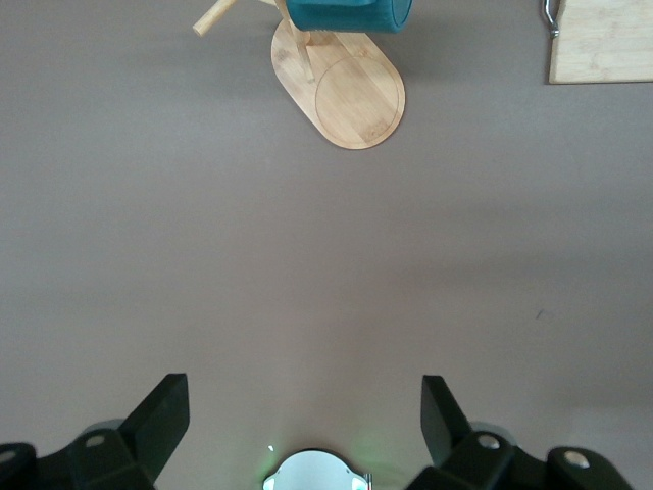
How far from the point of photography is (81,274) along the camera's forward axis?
65.9 cm

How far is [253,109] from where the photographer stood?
588 mm

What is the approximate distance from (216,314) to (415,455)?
43.8cm

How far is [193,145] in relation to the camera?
60.3 centimetres

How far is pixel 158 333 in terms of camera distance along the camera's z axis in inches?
26.70

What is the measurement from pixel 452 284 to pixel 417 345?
119mm

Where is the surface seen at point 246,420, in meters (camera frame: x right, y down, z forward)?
(-0.151, 0.308, 0.711)

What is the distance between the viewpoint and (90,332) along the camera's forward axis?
683 mm

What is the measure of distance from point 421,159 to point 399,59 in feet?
0.477

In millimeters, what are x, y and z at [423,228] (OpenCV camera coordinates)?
(147, -33, 617)

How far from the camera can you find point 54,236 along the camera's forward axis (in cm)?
64.5

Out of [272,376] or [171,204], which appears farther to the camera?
[272,376]

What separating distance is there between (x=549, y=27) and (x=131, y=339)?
31.94 inches

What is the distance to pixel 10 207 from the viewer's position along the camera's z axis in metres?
0.638

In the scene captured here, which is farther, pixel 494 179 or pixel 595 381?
pixel 595 381

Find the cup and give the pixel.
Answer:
[347,12]

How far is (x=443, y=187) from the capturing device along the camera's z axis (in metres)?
0.602
